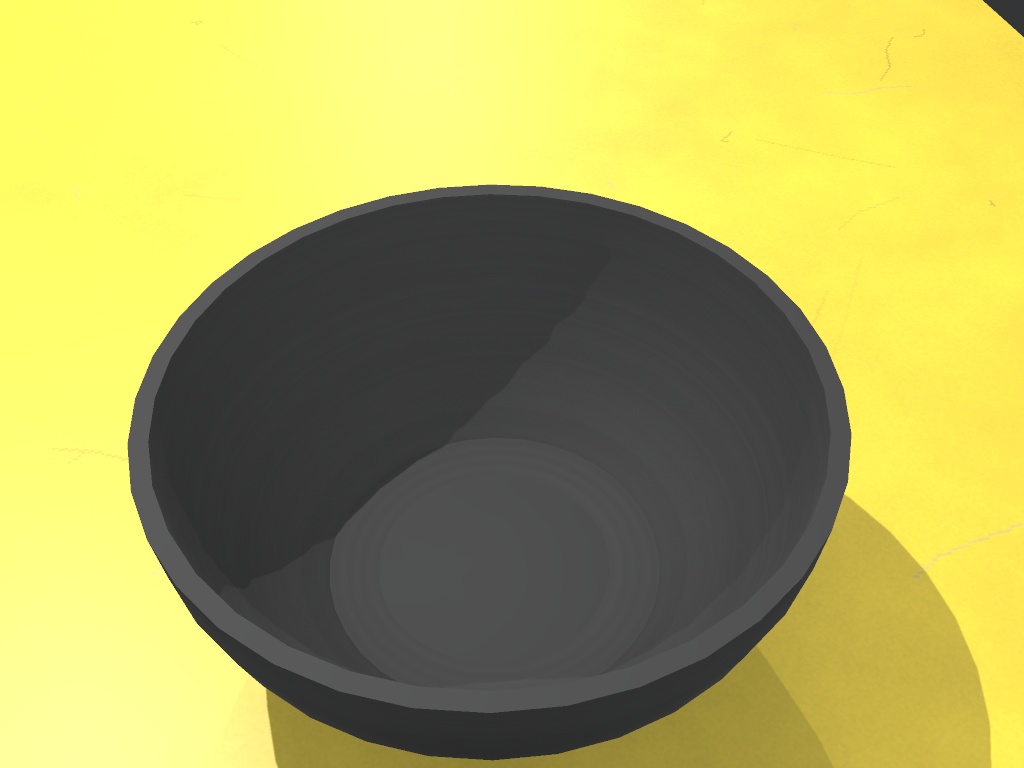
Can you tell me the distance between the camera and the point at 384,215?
0.218 metres

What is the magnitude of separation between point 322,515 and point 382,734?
0.067 m

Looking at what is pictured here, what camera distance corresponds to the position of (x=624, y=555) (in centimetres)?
21.4

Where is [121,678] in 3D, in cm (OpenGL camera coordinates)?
(-6.6, -5.0, -20.2)

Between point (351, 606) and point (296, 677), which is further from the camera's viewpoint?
point (351, 606)

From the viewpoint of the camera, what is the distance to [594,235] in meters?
0.221

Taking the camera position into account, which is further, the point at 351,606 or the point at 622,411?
the point at 622,411

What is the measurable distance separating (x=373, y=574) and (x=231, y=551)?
2.8 cm

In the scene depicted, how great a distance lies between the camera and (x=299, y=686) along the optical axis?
0.152 m

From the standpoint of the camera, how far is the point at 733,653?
0.157 metres

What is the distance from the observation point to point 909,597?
0.698 feet

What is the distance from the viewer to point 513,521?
0.220 meters

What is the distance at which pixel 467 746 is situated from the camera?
154 mm

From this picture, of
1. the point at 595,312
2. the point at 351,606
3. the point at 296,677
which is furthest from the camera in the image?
the point at 595,312

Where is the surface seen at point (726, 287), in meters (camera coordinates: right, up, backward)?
(0.037, 0.017, -0.208)

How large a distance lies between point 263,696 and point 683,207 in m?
0.158

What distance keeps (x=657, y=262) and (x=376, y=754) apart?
0.320 ft

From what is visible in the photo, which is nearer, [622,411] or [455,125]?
[622,411]

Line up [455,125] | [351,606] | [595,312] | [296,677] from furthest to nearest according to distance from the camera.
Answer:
[455,125] → [595,312] → [351,606] → [296,677]

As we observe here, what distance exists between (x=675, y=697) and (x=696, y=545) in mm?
55

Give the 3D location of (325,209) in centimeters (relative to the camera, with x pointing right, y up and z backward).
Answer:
(-4.6, 4.3, -29.4)

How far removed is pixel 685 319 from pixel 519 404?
0.123ft

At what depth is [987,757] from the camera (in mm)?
191
